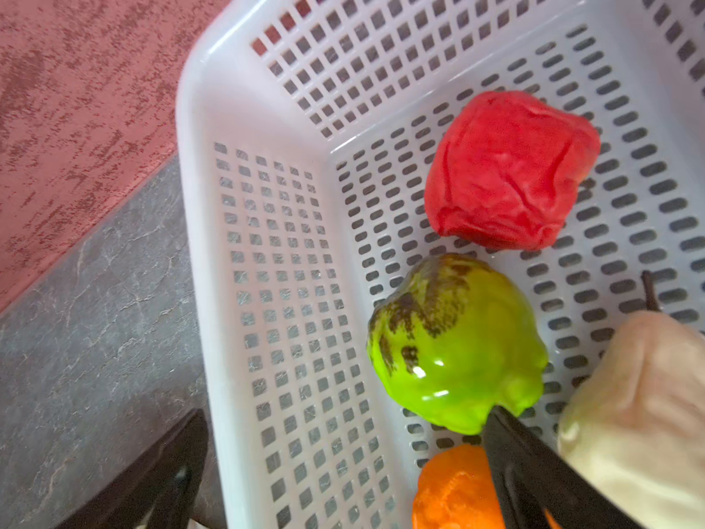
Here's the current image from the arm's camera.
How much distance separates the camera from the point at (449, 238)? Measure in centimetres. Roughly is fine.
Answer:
It's about 19 cm away.
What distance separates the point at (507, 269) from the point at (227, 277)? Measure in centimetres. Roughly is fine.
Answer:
About 16 cm.
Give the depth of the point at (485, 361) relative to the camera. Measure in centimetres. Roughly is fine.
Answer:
12 cm or so.
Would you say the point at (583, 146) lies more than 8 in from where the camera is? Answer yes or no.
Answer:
no
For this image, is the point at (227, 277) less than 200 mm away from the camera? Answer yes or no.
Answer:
yes
